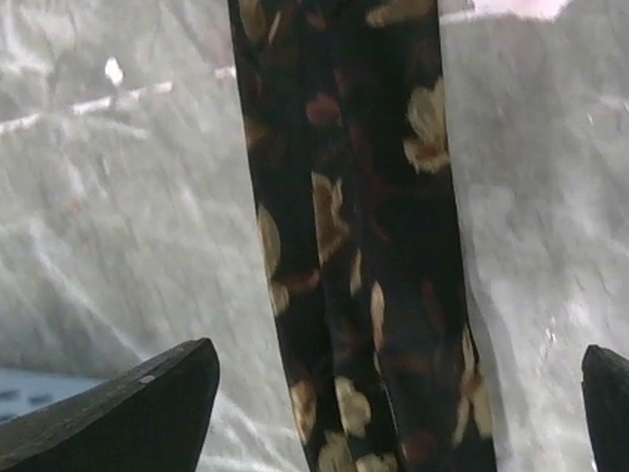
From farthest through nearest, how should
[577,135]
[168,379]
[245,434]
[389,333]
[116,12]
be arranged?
[245,434] → [116,12] → [389,333] → [577,135] → [168,379]

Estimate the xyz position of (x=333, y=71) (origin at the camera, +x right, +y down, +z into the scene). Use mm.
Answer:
(6, -48, 195)

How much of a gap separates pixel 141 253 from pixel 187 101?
0.059 meters

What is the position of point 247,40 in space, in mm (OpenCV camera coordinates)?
(-20, -59, 207)

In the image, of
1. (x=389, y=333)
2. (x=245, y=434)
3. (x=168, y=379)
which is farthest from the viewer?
(x=245, y=434)

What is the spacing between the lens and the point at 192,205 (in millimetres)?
233

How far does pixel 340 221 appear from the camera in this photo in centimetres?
20.5

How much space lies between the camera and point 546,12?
6.84 inches

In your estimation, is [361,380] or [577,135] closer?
[577,135]

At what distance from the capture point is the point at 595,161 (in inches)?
6.99

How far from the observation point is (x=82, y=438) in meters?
0.097

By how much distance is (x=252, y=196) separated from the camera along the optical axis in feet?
0.733

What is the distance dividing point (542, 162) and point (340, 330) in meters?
0.085

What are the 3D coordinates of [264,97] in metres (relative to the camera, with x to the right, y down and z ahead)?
(-0.015, -0.043, 0.209)

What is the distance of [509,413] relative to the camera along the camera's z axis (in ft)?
0.681

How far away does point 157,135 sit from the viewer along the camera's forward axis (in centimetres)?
23.1

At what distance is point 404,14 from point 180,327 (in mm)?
139

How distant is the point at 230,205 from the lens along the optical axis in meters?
0.228

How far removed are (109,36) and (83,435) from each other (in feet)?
0.539

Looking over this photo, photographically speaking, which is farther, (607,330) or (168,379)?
(607,330)

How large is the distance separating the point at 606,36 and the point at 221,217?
5.33 inches

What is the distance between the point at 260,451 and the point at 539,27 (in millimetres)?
182

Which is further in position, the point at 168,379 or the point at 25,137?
the point at 25,137
